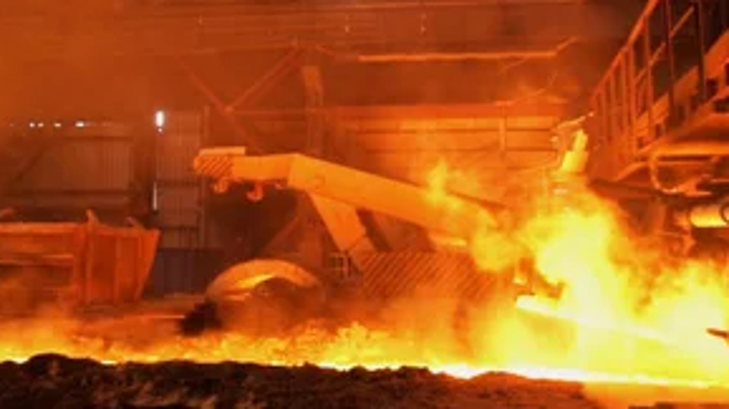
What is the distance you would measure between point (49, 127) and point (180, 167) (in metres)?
2.98

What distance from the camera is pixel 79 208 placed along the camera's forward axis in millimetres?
18271

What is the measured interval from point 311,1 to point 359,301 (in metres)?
7.79

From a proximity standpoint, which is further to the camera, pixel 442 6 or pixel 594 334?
pixel 442 6

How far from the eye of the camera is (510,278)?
37.7 feet

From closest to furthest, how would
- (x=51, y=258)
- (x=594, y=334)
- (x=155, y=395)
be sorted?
(x=155, y=395), (x=594, y=334), (x=51, y=258)

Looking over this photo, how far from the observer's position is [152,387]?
6.92 meters

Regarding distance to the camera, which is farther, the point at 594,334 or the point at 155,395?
the point at 594,334

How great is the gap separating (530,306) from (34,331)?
22.8 feet

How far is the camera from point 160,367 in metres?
7.59

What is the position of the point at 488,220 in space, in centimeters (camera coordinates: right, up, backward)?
(183, -23, -1148)

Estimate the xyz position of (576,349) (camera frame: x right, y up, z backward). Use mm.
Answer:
(2792, -1896, -10302)

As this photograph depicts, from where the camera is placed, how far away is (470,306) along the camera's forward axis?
11.3m

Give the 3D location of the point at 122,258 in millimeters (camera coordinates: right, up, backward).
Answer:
(-4009, -884, -13383)

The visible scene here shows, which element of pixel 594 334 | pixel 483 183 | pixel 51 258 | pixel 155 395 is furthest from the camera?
pixel 483 183

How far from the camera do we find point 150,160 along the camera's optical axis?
17437 millimetres

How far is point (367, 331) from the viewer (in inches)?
438

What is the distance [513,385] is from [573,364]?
3.47m

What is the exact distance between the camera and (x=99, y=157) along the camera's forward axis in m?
18.4

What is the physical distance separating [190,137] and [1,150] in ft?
13.2

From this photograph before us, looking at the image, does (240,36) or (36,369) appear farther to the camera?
(240,36)

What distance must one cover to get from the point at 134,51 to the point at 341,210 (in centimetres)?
663

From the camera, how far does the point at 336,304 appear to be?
39.1ft
